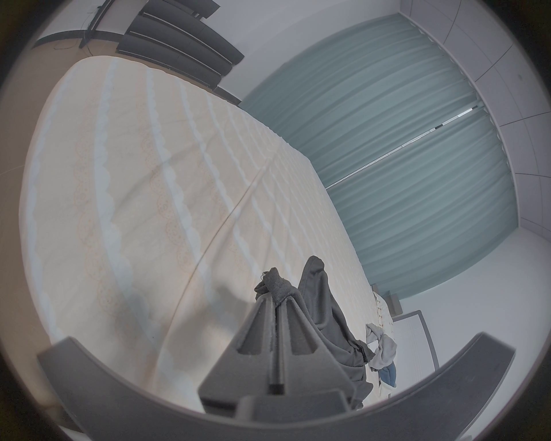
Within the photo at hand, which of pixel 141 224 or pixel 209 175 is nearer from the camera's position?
pixel 141 224

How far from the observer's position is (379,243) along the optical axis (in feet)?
4.584

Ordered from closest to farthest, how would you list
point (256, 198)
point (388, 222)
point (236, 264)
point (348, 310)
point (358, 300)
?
point (236, 264) < point (256, 198) < point (348, 310) < point (358, 300) < point (388, 222)

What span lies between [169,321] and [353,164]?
1.676 m

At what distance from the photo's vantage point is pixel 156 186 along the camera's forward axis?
129 millimetres

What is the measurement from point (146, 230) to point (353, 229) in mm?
1694

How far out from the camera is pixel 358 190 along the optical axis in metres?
1.391

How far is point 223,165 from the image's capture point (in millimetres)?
236

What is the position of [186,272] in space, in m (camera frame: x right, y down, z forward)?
(-0.083, 0.049, 0.123)

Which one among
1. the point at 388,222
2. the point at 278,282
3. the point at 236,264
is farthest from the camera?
the point at 388,222

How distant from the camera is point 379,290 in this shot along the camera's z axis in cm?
155.3

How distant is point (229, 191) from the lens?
222 mm

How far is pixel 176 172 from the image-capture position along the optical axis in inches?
6.11

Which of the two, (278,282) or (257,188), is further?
(257,188)

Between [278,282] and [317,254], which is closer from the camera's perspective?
[278,282]

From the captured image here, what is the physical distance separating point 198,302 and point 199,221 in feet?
0.283

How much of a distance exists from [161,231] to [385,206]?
172.3 cm

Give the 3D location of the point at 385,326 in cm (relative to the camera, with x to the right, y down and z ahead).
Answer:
(89.9, 86.4, 86.0)

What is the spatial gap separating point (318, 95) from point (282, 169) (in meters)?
1.551

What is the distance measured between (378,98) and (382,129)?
34.8cm

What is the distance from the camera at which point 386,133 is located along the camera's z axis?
1132 millimetres

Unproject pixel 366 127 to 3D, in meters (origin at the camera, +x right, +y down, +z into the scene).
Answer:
(0.925, -0.940, 1.206)

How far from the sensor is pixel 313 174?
3.498 feet
